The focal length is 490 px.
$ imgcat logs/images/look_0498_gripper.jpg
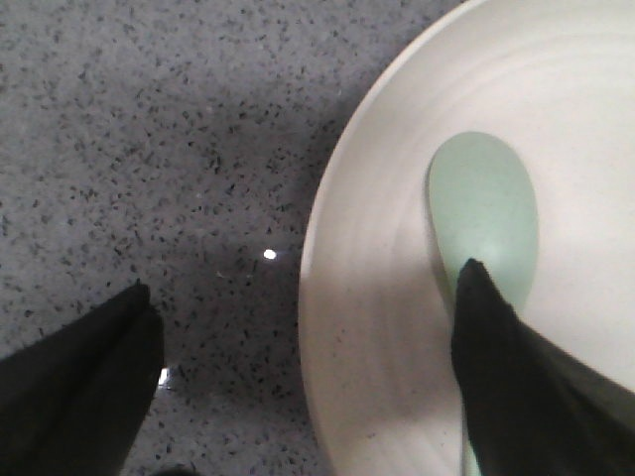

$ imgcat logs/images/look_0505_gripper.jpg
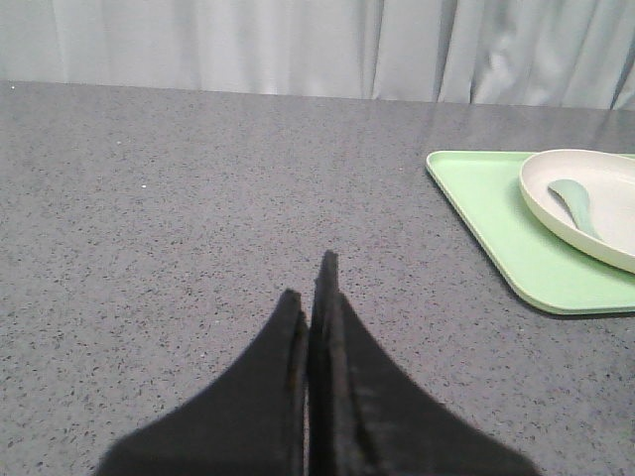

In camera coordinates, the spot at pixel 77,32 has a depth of 0.643 meters.
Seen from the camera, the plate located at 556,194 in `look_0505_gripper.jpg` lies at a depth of 0.511 meters.
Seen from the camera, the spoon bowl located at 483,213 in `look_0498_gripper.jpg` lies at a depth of 0.156 meters.
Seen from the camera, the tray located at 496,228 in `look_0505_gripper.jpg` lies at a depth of 0.462 meters.
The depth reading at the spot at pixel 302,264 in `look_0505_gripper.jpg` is 0.397 meters.
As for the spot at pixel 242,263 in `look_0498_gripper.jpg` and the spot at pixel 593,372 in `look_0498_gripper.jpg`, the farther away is the spot at pixel 242,263 in `look_0498_gripper.jpg`.
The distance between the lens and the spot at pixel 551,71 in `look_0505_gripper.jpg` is 0.772 meters.
